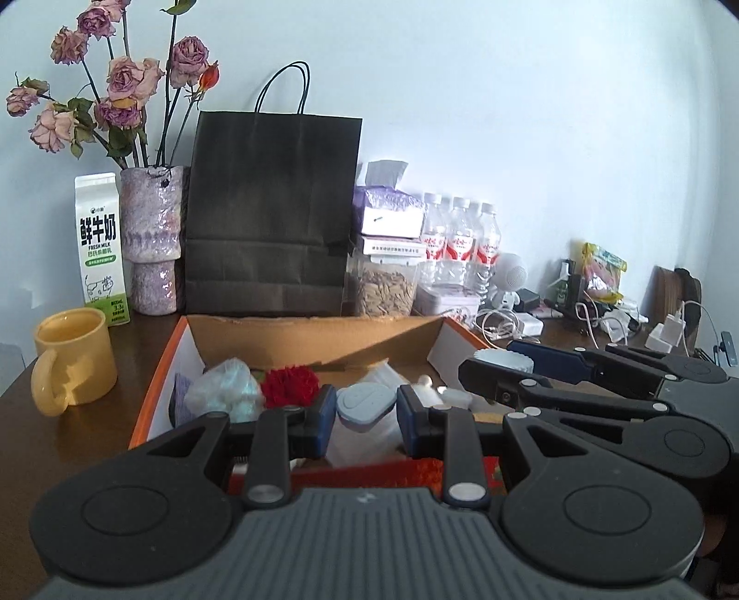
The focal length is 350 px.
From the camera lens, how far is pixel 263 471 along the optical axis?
0.066 metres

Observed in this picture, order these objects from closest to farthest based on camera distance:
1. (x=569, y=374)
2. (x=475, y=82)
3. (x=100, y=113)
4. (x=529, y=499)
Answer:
(x=529, y=499)
(x=569, y=374)
(x=100, y=113)
(x=475, y=82)

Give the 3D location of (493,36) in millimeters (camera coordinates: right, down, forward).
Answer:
(268, -578, 528)

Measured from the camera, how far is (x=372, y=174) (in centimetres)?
56.5

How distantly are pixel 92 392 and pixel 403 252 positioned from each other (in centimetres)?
44.7

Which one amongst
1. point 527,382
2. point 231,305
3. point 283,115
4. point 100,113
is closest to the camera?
point 527,382

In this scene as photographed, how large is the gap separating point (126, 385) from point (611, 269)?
107.4 centimetres

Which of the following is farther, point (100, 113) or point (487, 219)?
point (487, 219)

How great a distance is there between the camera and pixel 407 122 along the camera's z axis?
57.1 cm

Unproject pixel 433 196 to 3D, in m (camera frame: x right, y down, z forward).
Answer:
(0.120, -0.205, 0.605)

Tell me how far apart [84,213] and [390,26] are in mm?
607

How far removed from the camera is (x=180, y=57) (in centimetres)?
29.9

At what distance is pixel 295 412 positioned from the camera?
10.5 cm

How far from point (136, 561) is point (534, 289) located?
868mm

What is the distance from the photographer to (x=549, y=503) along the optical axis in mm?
51

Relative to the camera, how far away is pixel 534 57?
1.842ft

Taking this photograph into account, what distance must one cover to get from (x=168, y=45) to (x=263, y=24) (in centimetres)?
17.8

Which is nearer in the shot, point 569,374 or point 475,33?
point 569,374

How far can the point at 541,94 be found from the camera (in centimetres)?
59.9

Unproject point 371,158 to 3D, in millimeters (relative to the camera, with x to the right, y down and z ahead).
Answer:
(6, -271, 582)

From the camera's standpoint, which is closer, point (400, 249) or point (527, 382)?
point (527, 382)

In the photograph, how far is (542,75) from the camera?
581 millimetres

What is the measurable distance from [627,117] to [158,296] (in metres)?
1.219
